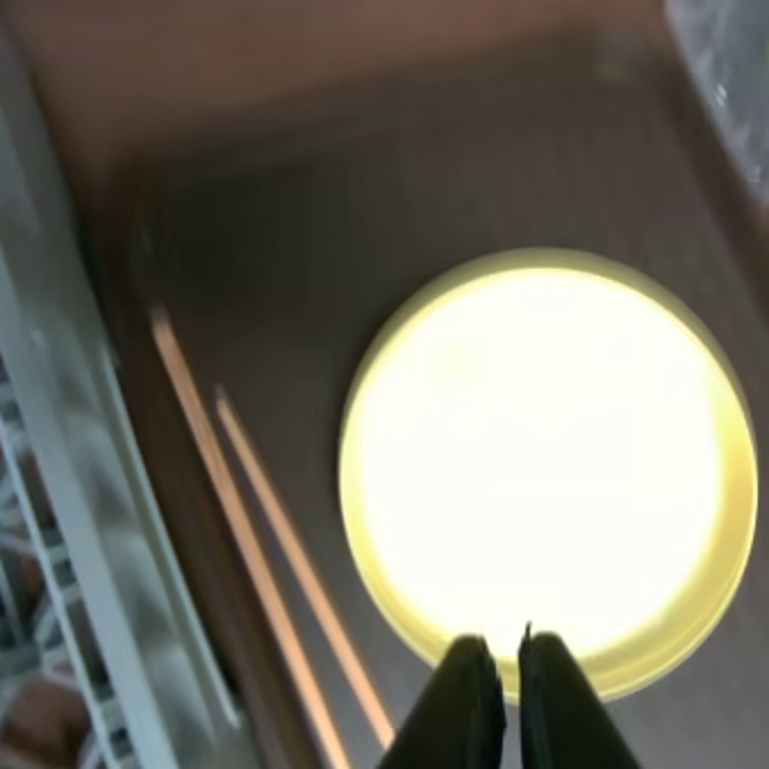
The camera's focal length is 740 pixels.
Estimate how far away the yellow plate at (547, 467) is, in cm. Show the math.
Actual span ~ 19.4 cm
Edges: (340, 474), (756, 474)
Apparent span = 756 - 340 = 416 px
Depth = focal length * actual span / apparent span = 740 * 19.4 / 416 = 34.5 cm
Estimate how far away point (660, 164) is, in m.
0.378
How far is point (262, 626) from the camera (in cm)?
29.9
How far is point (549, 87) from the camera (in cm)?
37.3
